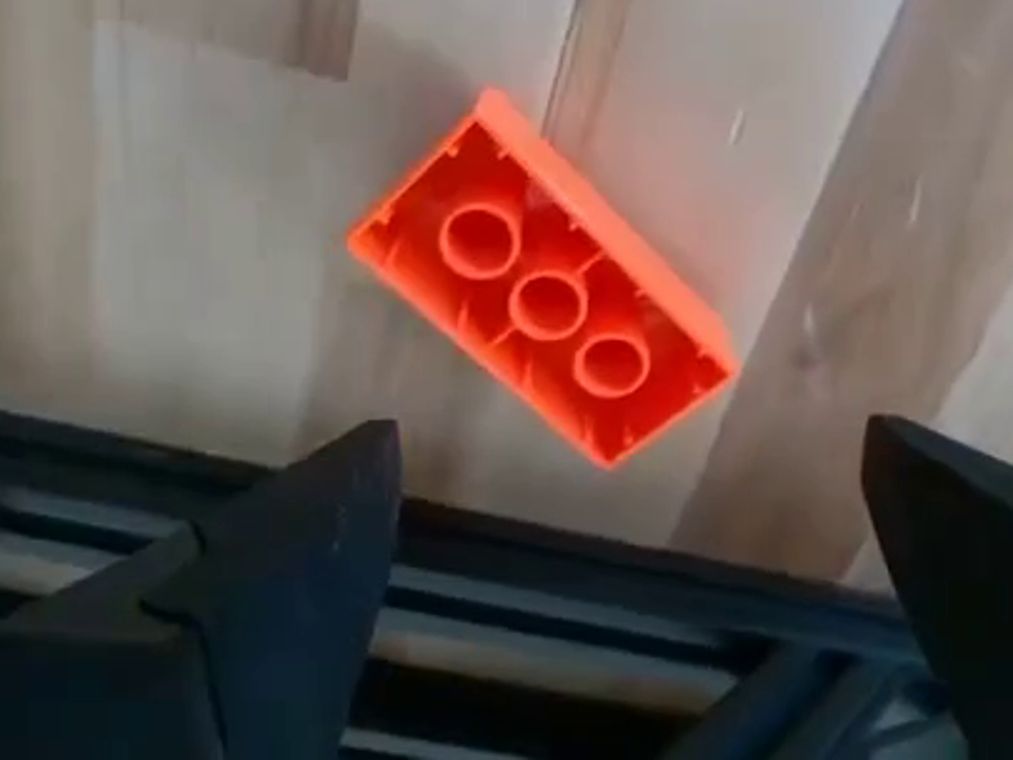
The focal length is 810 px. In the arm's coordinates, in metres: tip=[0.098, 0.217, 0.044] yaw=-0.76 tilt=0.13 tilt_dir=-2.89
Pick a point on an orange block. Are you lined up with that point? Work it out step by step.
Orange block: at (493, 238)
Spot straight below the gripper: (636, 327)
Offset right in the picture ~ -0.024 m
Offset up in the picture ~ 0.016 m
Picture right, in the arm's axes = (cos(yaw), sin(yaw)) = (cos(-0.76), sin(-0.76)) = (0.725, -0.689)
Picture up, in the arm's axes = (-sin(yaw), cos(yaw)) = (0.689, 0.725)
Move = offset right * picture right + offset up * picture up = -0.024 * (0.725, -0.689) + 0.016 * (0.689, 0.725) = (-0.006, 0.028) m
New position = tip + move = (0.098, 0.217) + (-0.006, 0.028) = (0.092, 0.245) m
Distance to move = sqrt((-0.006)**2 + 0.028**2) = 0.029 m
Lined up (within 0.02 m)? 0.029 >= 0.02, so no
